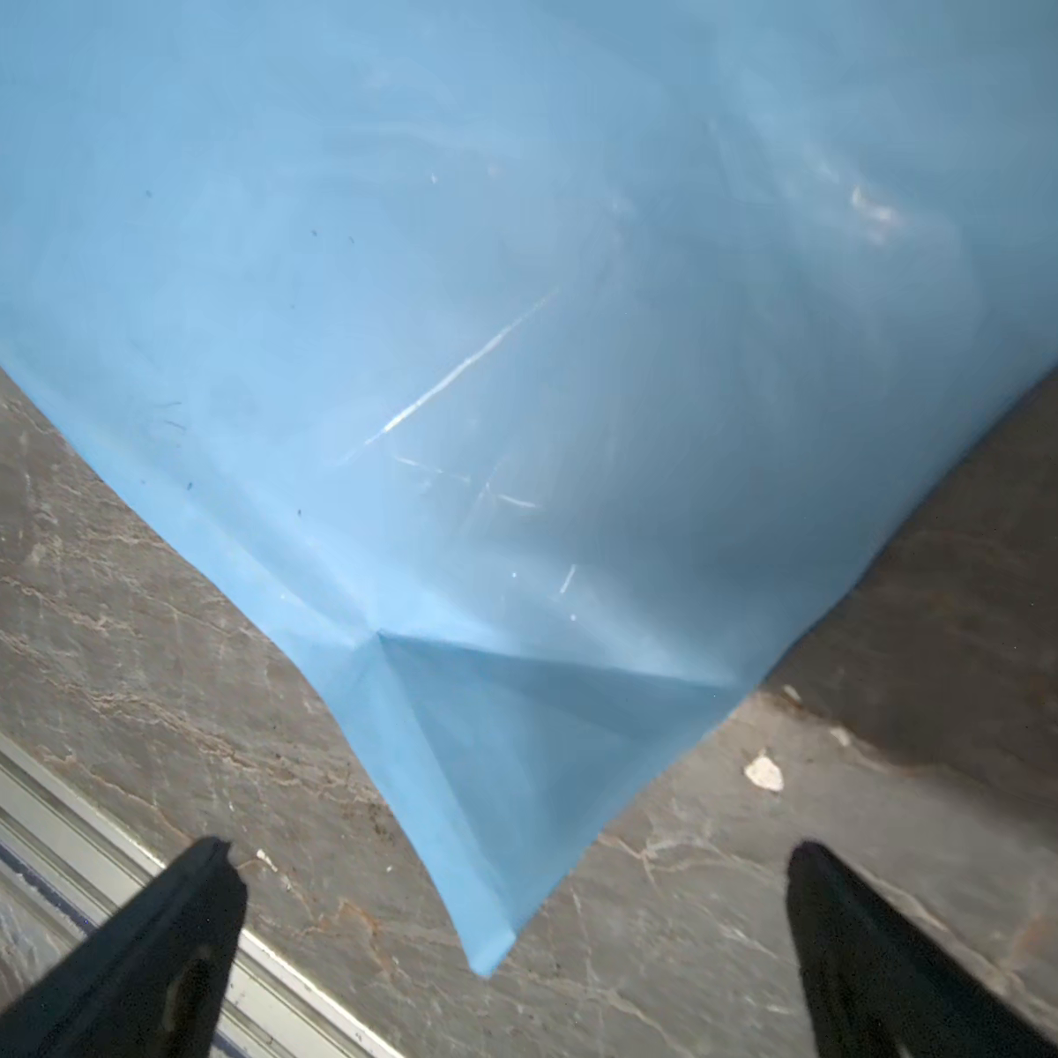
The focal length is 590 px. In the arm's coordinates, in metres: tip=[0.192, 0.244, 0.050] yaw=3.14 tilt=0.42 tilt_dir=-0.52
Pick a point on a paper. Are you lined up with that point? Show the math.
Paper: pixel (527, 321)
Going straight down, the gripper lands at: (595, 718)
Offset right in the image ≈ -0.016 m
Offset up in the image ≈ 0.081 m
Image right, in the arm's axes = (cos(yaw), sin(yaw)) = (cos(3.14), sin(3.14)) = (-1.000, 0.002)
Image up, in the arm's axes = (-sin(yaw), cos(yaw)) = (-0.002, -1.000)
Move = offset right * image right + offset up * image up = -0.016 * (-1.000, 0.002) + 0.081 * (-0.002, -1.000) = (0.016, -0.081) m
New position = tip + move = (0.192, 0.244) + (0.016, -0.081) = (0.208, 0.163) m
Distance to move = sqrt(0.016^2 + (-0.081)^2) = 0.083 m
Lined up (within 0.02 m)? 0.083 >= 0.02, so no
